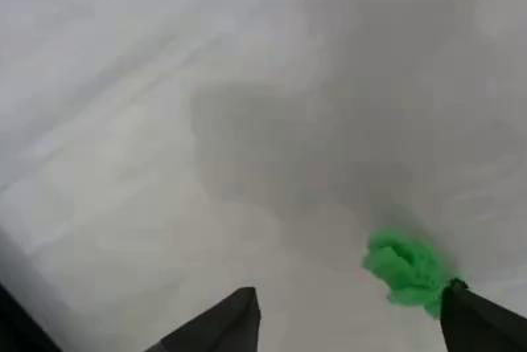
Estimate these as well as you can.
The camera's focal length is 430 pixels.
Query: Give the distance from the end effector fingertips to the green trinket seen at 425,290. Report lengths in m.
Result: 0.026
